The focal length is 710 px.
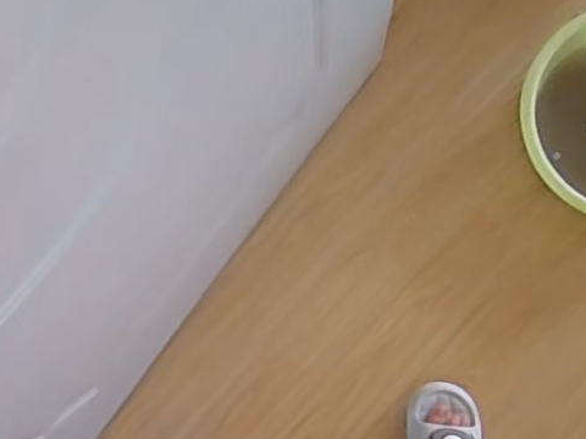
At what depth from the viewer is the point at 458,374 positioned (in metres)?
1.127

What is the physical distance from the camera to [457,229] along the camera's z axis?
1156mm

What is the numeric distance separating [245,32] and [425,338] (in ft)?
1.993

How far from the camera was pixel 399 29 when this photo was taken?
118.5 cm

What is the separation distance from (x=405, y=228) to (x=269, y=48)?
1.632 ft

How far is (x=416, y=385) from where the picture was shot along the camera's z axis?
1125mm

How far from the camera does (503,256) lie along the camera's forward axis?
1.146 meters

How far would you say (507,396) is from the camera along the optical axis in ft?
3.682

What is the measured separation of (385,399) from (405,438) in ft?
0.225

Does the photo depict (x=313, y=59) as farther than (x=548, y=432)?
No

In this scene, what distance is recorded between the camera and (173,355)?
3.832 ft

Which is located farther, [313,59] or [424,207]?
[424,207]

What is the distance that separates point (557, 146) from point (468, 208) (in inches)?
7.16

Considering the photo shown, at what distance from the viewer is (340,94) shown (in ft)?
3.606

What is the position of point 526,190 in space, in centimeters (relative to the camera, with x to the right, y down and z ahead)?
(38.3, -4.8, 115.8)

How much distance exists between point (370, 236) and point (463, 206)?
159mm

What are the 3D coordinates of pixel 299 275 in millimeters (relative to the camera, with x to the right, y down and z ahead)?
(11, 92, 1156)

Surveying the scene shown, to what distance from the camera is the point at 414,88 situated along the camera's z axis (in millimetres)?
1180

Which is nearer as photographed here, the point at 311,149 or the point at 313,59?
the point at 313,59

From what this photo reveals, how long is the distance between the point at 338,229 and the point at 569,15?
0.511m

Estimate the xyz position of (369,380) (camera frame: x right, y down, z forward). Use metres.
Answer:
(0.123, 0.260, 1.133)
